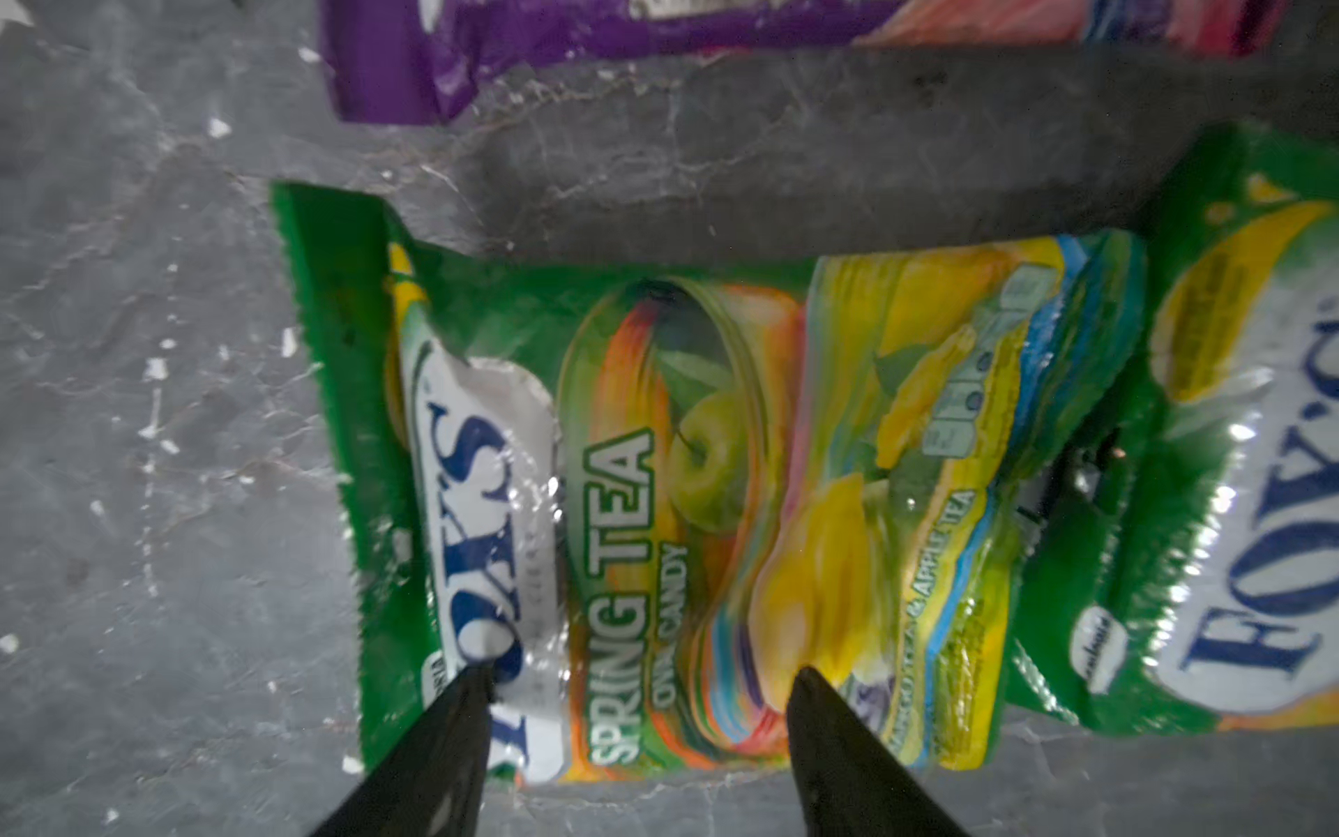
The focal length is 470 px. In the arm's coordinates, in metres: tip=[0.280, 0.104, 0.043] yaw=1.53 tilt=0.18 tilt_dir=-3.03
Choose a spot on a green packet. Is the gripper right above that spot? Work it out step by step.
Green packet: pixel (653, 471)
Where the gripper would land: (648, 686)
Offset right in the picture ≈ 0.000 m
Offset up in the picture ≈ 0.043 m
Picture right, in the arm's axes = (cos(yaw), sin(yaw)) = (cos(1.53), sin(1.53)) = (0.041, 0.999)
Picture up, in the arm's axes = (-sin(yaw), cos(yaw)) = (-0.999, 0.041)
Move = offset right × picture right + offset up × picture up = 0.000 × (0.041, 0.999) + 0.043 × (-0.999, 0.041) = (-0.043, 0.002) m
Target = tip + move = (0.280, 0.104) + (-0.043, 0.002) = (0.237, 0.106) m
Distance to move = √((-0.043)² + 0.002²) = 0.043 m
Lined up (within 0.02 m)? 0.043 ≥ 0.02, so no
